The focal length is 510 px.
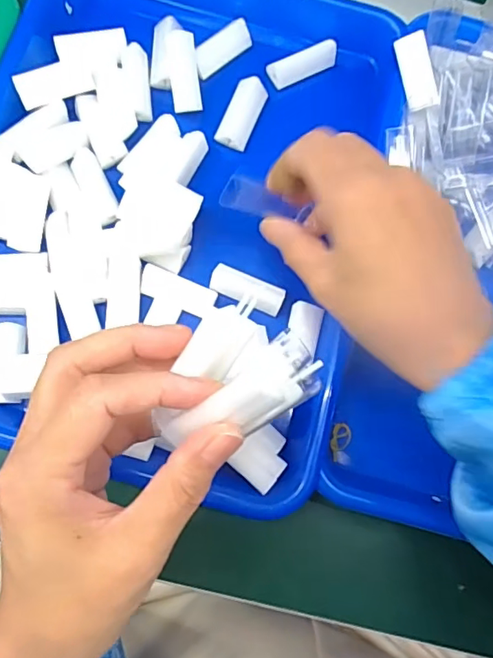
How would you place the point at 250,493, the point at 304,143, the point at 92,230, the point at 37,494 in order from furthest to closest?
1. the point at 92,230
2. the point at 250,493
3. the point at 304,143
4. the point at 37,494

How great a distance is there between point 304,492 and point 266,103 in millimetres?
251

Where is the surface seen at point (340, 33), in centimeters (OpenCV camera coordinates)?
(6.6, -20.6, 35.4)

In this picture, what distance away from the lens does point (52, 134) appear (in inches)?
12.41

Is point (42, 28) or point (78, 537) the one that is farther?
point (42, 28)

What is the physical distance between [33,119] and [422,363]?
26.9 centimetres

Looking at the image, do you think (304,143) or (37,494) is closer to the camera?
(37,494)

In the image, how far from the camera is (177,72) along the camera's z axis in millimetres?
328

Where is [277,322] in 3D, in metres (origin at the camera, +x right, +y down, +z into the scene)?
(0.019, -0.004, 0.315)

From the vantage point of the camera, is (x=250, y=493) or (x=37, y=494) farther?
(x=250, y=493)

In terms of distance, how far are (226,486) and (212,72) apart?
0.27 meters

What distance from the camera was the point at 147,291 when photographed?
1.002 feet

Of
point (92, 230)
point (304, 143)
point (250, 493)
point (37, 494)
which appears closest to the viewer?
point (37, 494)

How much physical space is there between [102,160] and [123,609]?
0.840 ft

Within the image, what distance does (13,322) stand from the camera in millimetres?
297

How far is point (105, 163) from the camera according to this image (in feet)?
1.06

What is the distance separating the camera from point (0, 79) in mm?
309

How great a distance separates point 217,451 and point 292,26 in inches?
12.33

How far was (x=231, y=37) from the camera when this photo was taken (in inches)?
13.55

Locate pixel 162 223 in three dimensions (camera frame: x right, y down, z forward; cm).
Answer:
(-5.1, -6.4, 30.8)

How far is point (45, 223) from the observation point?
31.1 cm

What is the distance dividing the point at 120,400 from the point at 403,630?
231 mm

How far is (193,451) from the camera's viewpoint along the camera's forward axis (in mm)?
196
